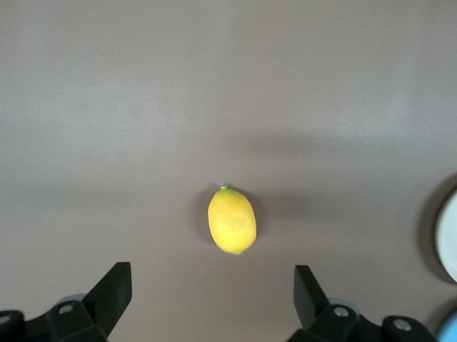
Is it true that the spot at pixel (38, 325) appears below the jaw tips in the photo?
Yes.

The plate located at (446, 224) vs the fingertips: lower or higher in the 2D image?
In the 2D image, the plate located at (446, 224) appears higher than the fingertips.

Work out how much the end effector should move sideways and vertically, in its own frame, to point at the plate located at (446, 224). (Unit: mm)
It's 335 mm to the right and 35 mm down.

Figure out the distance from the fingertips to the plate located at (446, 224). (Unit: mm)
The plate located at (446, 224) is 419 mm away.

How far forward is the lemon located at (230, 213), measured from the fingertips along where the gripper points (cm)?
Approximately 19 cm.

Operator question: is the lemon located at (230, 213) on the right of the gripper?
yes

